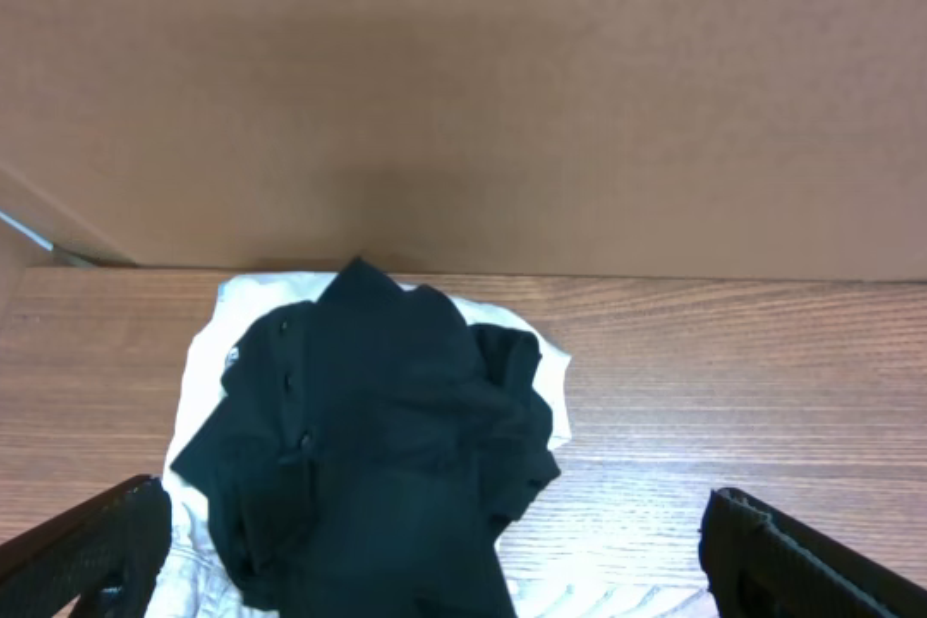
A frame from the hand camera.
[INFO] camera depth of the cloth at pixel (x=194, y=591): 12.9 in.
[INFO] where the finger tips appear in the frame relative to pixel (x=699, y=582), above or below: Above.
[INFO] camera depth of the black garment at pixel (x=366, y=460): 12.3 in.
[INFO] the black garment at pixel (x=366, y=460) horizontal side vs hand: Left.
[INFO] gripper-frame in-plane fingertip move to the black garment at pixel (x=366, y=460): Left 1.6 in and down 5.5 in.
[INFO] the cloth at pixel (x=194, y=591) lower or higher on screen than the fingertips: Lower.
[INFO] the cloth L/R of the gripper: Left.
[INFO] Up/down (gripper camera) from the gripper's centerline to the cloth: Down.
